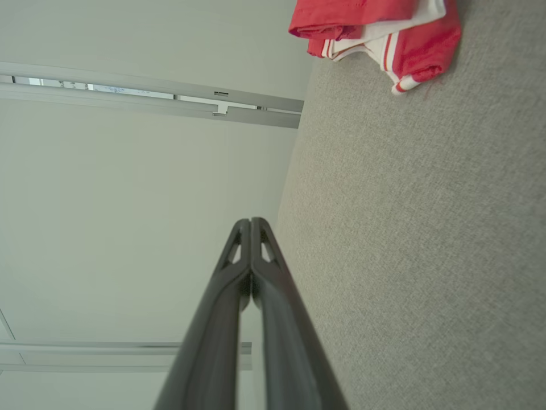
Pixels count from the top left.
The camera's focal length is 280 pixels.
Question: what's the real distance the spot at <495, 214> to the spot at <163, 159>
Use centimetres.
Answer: ~73.6 cm

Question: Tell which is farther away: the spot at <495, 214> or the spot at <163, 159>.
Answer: the spot at <163, 159>

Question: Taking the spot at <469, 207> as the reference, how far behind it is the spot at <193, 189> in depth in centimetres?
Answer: ~64.9 cm

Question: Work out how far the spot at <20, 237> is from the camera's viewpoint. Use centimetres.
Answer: ~78.4 cm

